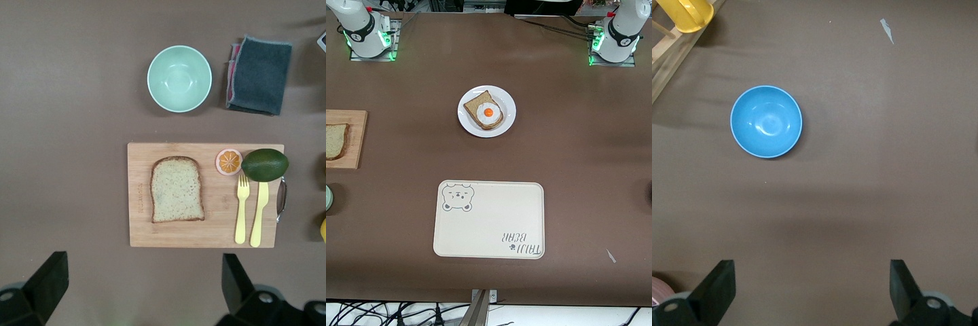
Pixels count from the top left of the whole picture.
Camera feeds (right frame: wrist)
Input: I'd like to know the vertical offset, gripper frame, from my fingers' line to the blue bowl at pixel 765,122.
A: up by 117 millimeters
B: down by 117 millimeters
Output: A: up by 117 millimeters
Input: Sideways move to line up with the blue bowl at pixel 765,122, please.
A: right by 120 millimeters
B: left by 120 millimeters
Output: B: left by 120 millimeters
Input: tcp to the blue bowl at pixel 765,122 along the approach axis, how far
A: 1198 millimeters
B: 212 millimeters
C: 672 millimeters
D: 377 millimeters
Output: D: 377 millimeters
